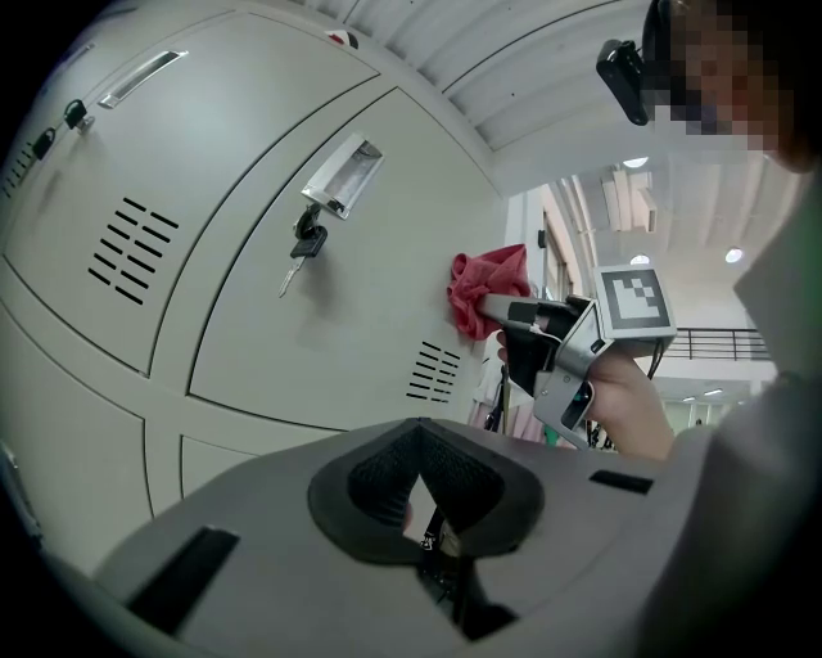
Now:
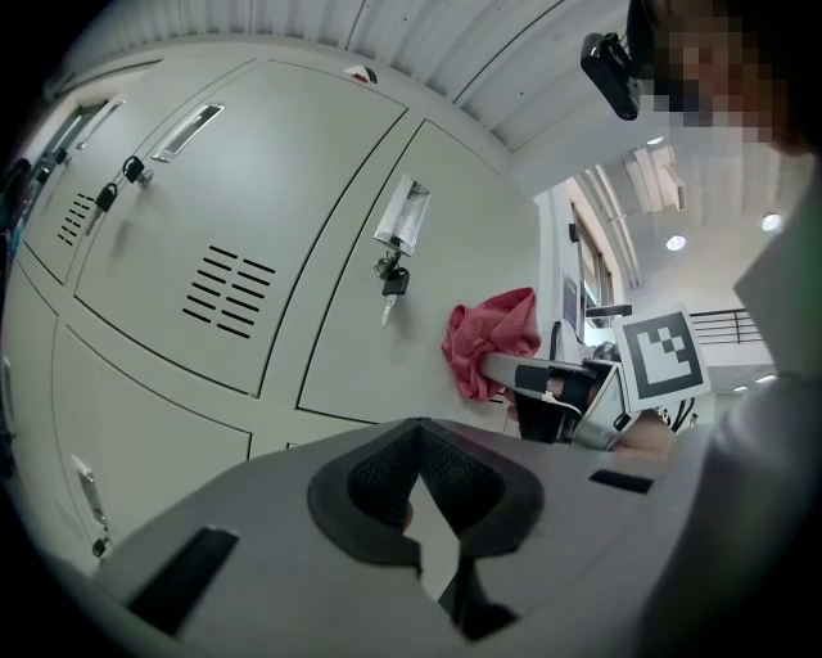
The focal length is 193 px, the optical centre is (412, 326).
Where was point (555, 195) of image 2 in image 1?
[529, 200]
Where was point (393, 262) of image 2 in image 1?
[307, 217]
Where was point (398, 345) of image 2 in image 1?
[314, 325]
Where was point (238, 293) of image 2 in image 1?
[138, 251]
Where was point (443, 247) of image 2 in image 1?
[388, 216]
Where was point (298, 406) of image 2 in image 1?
[189, 392]
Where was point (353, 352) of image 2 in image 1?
[254, 330]
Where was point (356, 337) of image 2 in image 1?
[259, 311]
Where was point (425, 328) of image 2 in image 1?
[352, 307]
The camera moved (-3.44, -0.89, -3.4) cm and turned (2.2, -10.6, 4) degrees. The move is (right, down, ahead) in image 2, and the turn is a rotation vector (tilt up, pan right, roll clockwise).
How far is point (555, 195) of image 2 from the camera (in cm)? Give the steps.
In image 1: (529, 200)
Lens distortion: too large to triangulate
Depth by eye ≈ 144.1 cm
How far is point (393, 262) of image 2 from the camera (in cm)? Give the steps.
In image 1: (307, 217)
Lens distortion: too large to triangulate
Depth by eye ≈ 15.0 cm
